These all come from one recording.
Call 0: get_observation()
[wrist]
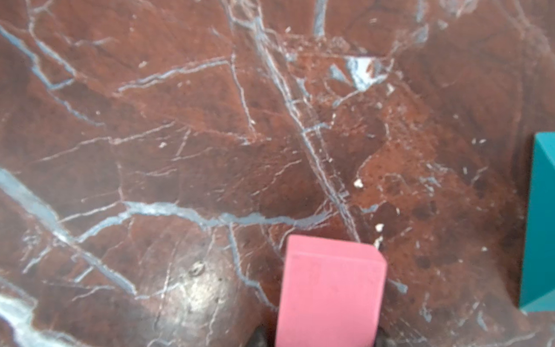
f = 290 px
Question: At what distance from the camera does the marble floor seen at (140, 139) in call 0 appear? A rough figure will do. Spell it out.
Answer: Ten centimetres.

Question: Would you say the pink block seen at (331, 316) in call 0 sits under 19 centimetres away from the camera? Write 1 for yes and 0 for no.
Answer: 1

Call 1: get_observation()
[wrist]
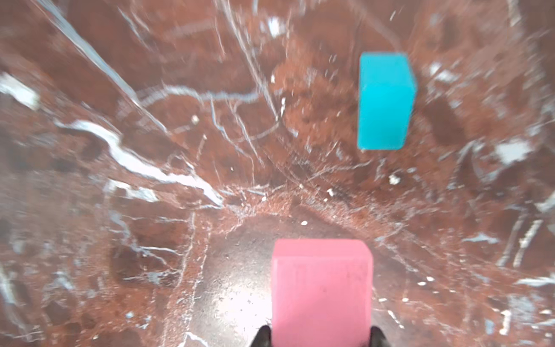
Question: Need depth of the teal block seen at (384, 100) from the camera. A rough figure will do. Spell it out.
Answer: Sixteen centimetres.

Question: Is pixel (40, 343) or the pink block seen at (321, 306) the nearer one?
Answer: The pink block seen at (321, 306).

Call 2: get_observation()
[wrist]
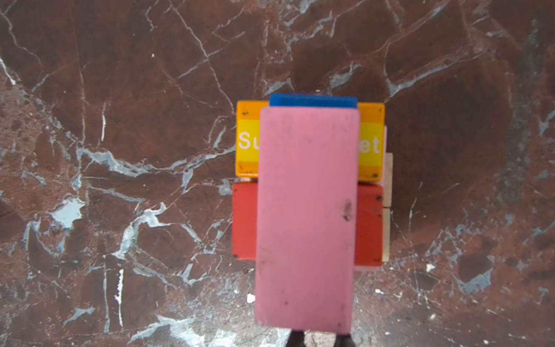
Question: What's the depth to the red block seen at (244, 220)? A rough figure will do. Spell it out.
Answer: Twelve centimetres.

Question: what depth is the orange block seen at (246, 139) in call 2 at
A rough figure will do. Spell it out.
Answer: Twelve centimetres.

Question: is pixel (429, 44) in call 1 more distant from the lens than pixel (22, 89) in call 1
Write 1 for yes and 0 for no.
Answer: 0

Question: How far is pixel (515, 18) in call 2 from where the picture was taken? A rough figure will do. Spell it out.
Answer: Thirteen centimetres.

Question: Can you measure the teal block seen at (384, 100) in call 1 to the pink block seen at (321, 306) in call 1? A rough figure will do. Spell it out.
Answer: Twelve centimetres.

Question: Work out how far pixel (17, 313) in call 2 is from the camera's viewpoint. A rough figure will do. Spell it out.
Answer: Twenty centimetres.

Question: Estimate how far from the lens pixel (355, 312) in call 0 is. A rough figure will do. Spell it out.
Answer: Eight centimetres.

